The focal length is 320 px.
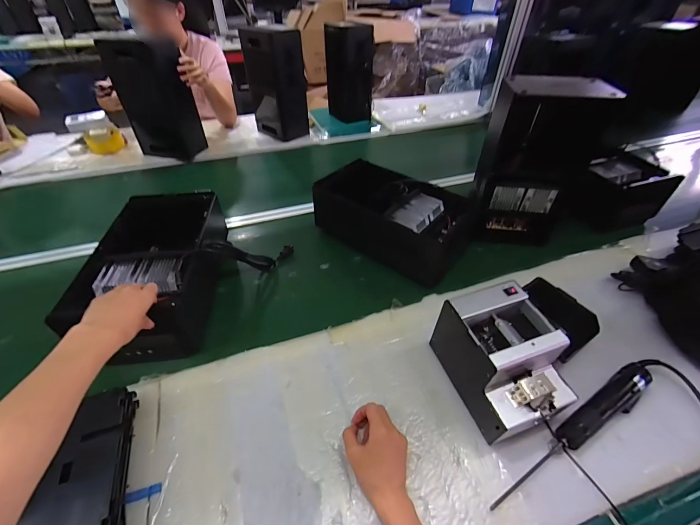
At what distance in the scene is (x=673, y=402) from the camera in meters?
0.499

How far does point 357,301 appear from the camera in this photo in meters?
0.719

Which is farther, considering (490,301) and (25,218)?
(25,218)

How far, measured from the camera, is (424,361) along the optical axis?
564mm

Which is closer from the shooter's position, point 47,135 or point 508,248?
point 508,248

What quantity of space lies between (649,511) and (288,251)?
751mm

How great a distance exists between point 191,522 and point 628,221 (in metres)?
1.128

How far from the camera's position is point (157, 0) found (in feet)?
3.679

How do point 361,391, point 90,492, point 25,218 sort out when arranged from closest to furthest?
point 90,492 → point 361,391 → point 25,218

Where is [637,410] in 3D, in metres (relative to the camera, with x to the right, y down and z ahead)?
(0.445, 0.230, 0.495)

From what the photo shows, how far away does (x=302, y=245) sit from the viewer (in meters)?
0.810

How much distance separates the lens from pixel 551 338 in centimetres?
44.2

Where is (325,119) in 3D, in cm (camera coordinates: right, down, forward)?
(-11.5, -66.6, 148.9)

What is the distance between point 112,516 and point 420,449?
396 mm

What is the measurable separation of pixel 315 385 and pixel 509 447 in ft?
1.014

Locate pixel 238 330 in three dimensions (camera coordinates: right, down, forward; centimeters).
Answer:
(-22.8, 13.9, 65.3)

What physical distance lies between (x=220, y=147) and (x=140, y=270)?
2.579 feet

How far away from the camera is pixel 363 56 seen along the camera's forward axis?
1.267 metres

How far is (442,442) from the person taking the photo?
47.9 centimetres

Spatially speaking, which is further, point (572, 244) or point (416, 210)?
point (572, 244)

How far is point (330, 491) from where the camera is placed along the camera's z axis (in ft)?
1.429

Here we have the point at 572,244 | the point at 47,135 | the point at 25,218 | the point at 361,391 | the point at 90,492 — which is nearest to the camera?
the point at 90,492

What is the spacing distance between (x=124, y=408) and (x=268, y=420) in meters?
0.202
